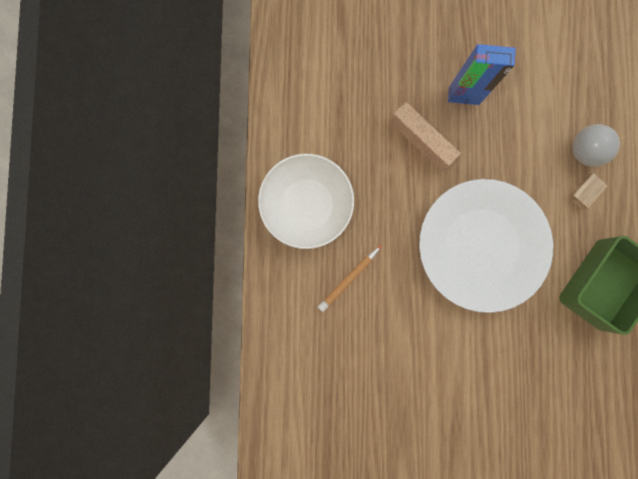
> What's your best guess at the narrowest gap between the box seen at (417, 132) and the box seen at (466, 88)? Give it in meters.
around 0.055 m
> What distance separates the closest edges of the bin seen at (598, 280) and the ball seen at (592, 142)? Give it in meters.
around 0.098 m
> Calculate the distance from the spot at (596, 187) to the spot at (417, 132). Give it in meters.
around 0.261 m
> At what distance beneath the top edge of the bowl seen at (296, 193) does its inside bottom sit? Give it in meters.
around 0.034 m
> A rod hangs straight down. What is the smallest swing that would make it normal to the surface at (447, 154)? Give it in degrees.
around 1 deg
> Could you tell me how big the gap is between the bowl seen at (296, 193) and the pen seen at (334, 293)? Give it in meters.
around 0.052 m
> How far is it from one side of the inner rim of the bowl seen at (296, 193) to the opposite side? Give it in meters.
around 0.123 m
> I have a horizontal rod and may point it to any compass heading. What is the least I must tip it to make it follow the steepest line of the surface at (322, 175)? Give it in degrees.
around 43 deg
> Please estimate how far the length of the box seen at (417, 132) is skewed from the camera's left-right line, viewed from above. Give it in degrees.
around 45 deg
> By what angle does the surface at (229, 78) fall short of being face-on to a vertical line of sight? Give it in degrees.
around 0 deg
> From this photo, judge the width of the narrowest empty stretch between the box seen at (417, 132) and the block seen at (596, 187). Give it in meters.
around 0.168 m
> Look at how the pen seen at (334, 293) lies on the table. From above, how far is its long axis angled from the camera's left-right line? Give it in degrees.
around 46 deg
